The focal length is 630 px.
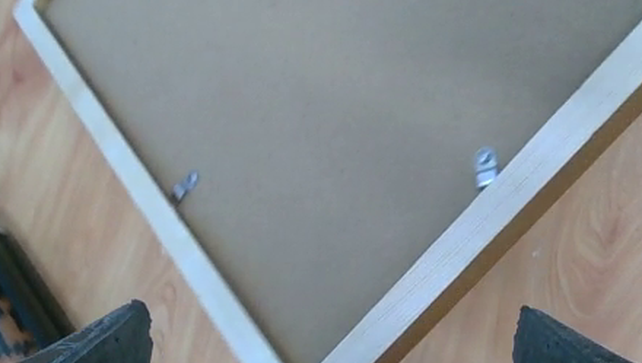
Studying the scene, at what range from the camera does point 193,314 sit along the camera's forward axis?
14.33 inches

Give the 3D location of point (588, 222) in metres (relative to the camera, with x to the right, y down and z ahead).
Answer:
(0.124, 0.019, 0.287)

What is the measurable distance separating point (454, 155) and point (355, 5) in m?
0.093

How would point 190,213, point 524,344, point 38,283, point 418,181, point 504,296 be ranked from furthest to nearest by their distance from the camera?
point 38,283, point 190,213, point 504,296, point 418,181, point 524,344

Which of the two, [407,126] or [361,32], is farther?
[361,32]

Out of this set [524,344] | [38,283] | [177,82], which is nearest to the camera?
[524,344]

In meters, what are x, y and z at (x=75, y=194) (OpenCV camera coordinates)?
(-0.157, 0.009, 0.407)

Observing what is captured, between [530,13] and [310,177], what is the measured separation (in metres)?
0.120

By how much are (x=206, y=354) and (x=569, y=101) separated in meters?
0.238

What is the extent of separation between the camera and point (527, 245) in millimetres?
297

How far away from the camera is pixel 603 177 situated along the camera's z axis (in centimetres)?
28.8

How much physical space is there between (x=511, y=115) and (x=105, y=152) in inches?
9.28

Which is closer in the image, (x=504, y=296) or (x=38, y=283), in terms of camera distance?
(x=504, y=296)

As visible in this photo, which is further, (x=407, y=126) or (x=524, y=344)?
(x=407, y=126)

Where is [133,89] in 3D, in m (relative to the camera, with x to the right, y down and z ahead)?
(-0.108, -0.052, 0.374)

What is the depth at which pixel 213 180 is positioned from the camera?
333 millimetres

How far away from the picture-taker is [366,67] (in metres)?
0.301

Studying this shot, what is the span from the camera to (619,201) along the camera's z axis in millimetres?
284

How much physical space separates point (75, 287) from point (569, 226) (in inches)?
11.70

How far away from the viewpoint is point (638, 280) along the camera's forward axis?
0.276m

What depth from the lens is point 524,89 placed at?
25.9 centimetres

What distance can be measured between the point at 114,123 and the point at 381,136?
0.562 ft

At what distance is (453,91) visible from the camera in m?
0.276
